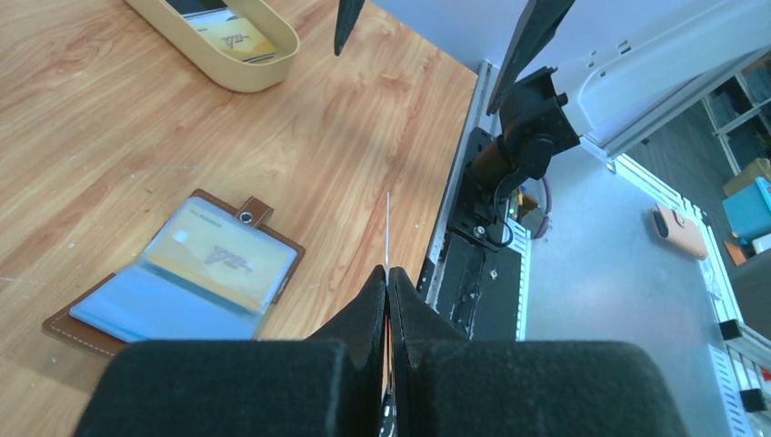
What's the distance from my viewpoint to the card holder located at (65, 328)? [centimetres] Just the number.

20.5

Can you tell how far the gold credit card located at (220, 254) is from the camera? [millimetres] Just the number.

295

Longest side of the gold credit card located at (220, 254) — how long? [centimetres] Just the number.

9.4

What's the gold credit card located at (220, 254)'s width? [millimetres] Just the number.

56

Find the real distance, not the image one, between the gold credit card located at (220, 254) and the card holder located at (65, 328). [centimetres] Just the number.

10.5

